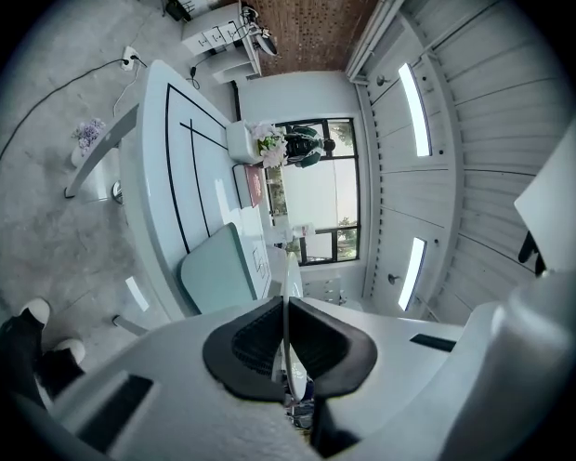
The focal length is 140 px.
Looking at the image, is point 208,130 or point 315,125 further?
point 315,125

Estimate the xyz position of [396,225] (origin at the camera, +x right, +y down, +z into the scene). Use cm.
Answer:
(211.3, -9.1, 235.3)

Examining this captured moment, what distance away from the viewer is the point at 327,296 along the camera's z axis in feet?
10.257

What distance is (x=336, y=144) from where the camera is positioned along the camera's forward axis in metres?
2.817

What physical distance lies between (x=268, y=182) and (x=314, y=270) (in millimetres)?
2392

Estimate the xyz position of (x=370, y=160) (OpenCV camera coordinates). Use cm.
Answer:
(176.0, -148.8, 255.7)

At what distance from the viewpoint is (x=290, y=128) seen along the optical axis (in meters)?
2.720

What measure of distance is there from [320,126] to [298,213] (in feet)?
6.844

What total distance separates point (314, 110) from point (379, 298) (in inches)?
184.71

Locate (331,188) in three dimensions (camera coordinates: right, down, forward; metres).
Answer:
(1.012, -0.986, 3.120)

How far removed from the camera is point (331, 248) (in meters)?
3.580

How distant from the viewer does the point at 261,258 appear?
69.9 cm

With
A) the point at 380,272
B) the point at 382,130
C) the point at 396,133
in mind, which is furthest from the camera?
the point at 380,272

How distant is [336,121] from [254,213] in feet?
11.128

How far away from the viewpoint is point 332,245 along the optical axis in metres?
3.549

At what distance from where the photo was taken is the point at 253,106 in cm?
233.8

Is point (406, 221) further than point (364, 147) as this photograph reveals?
No

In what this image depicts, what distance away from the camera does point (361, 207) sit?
3180 millimetres

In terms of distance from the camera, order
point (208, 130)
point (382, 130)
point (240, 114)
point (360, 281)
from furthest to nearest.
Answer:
point (360, 281) → point (240, 114) → point (382, 130) → point (208, 130)

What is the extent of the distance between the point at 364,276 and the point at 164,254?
4225 mm

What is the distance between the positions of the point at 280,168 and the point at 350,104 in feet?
7.167

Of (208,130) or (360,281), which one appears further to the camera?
(360,281)

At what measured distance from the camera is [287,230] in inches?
109.29
